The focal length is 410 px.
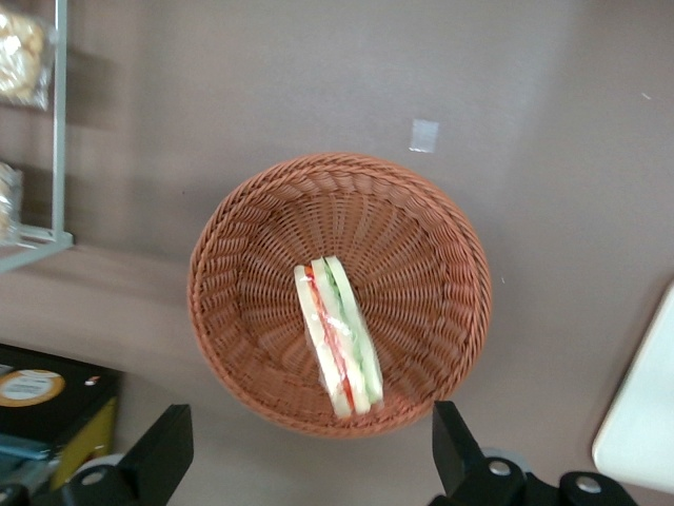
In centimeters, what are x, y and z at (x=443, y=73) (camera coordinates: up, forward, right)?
(17.9, 39.2, 10.0)

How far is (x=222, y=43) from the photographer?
39.0cm

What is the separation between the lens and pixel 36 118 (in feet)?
1.348

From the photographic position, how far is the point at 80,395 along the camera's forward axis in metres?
0.424

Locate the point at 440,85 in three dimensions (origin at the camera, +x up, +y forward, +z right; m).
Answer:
(0.168, 0.395, 0.098)

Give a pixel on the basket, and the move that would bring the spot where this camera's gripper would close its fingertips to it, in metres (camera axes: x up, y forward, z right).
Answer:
(405, 285), offset (0.025, 0.267, 0.081)

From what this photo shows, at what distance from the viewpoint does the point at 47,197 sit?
16.96 inches

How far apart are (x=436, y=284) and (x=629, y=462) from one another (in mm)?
340

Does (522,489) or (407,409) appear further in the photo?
(407,409)

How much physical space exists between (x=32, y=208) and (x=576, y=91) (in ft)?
1.872

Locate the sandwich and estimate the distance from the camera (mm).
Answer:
(337, 336), 371 mm

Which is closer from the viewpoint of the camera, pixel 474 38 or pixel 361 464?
pixel 474 38

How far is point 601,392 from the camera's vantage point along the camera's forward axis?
1.561 feet

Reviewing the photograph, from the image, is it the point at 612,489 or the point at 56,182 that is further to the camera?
the point at 56,182

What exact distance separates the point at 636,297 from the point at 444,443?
1.423 feet

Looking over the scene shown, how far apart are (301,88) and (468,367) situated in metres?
0.321

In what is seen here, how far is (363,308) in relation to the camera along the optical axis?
438mm

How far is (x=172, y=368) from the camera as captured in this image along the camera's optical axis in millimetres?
481

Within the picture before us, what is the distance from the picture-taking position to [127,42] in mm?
391
